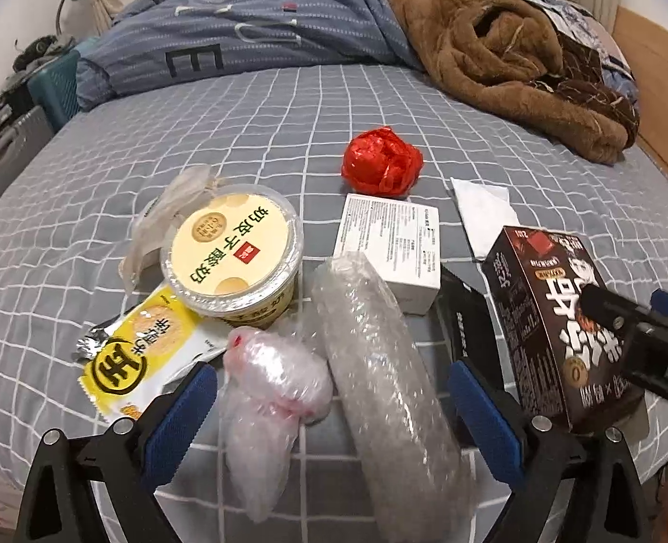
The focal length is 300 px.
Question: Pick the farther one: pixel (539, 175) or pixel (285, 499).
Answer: pixel (539, 175)

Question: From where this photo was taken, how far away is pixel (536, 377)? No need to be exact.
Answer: 0.14 m

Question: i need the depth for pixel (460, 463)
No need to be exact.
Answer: 0.10 m

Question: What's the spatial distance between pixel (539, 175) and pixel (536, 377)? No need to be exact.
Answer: 0.32 m

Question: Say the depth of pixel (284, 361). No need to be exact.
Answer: 0.13 m

